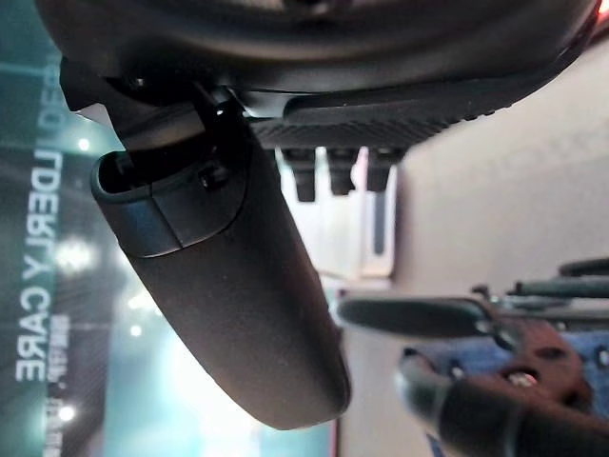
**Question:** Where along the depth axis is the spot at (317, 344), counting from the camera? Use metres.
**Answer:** 0.081m.

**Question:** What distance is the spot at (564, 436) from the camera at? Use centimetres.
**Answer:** 6.4cm.

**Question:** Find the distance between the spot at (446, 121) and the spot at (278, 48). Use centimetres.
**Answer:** 4.2cm.

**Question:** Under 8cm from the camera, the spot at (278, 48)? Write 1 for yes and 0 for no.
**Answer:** 1

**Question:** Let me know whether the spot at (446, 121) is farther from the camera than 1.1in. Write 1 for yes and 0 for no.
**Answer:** 1

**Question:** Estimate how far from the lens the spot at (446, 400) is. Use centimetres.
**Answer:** 8.9cm.

